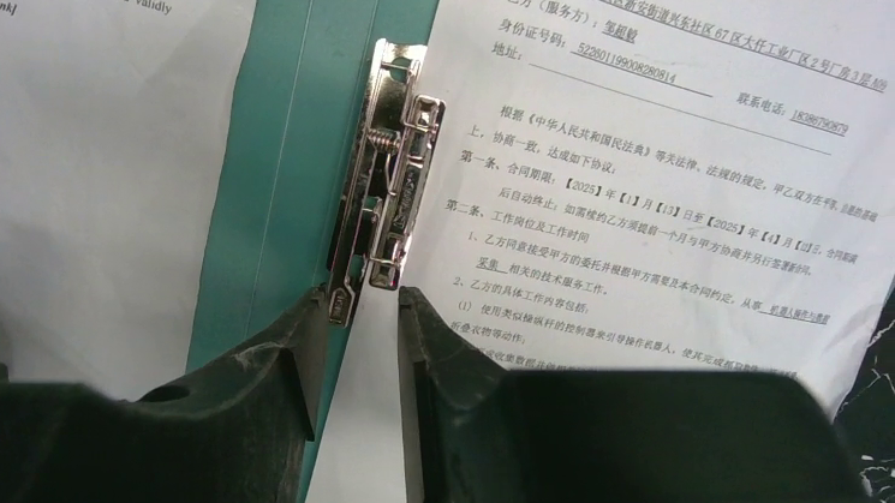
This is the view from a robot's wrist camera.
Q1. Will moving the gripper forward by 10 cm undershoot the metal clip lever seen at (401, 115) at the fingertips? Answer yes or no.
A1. No

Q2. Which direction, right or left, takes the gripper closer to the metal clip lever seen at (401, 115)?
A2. Right

